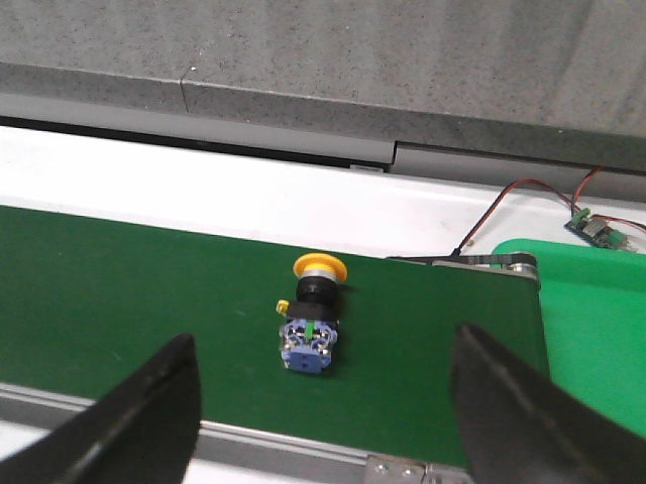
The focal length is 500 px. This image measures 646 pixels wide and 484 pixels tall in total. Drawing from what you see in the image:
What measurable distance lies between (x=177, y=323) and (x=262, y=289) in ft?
0.21

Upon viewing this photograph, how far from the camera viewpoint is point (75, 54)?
54.5cm

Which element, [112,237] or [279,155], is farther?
[279,155]

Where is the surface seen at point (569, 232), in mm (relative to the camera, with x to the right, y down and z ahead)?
(250, 2, 502)

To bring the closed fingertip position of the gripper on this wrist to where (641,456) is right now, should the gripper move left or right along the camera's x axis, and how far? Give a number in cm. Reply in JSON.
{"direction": "right", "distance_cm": 3.8}

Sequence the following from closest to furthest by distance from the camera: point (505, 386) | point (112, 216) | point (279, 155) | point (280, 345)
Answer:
point (505, 386), point (280, 345), point (112, 216), point (279, 155)

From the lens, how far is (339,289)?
366mm

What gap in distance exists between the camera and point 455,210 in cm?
52.2

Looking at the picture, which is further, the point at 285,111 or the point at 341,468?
the point at 285,111

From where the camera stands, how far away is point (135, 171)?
554mm

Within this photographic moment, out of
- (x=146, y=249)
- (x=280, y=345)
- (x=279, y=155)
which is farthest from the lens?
(x=279, y=155)

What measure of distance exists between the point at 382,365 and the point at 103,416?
265 mm

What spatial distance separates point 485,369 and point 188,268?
1.030 feet

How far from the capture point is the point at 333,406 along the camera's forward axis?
1.002 ft

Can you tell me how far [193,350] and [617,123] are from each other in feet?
1.63

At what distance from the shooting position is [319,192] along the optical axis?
53.8cm

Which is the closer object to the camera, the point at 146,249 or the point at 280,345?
the point at 280,345

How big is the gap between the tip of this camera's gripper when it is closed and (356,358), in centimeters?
21.9

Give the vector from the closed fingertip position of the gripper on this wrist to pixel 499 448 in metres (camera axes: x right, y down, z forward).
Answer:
(0.028, 0.006, -0.029)

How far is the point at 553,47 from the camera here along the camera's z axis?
57.8cm

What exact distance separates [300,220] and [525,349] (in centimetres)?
25.0

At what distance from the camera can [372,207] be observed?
523 mm

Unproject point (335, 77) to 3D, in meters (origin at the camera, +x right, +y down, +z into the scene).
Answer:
(0.017, -0.162, 0.526)

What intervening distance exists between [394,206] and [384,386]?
24.7 cm

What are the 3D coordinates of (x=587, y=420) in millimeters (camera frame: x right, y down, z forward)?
(39, 28, 73)

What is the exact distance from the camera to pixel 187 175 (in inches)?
21.71

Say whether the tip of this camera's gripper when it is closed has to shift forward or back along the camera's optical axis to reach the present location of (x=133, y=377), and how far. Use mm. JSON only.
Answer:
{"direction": "back", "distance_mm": 26}
